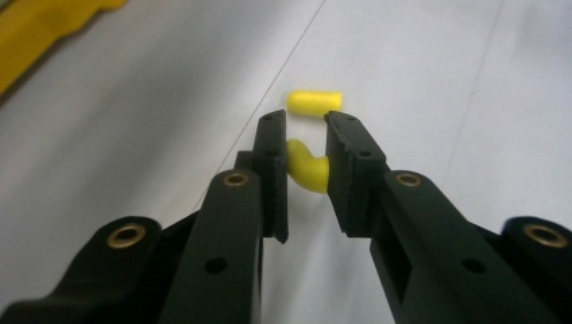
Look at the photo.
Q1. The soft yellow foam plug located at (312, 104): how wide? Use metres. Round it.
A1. Roughly 0.01 meters

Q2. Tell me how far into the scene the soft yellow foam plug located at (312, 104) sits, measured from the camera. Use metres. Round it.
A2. Roughly 0.13 meters

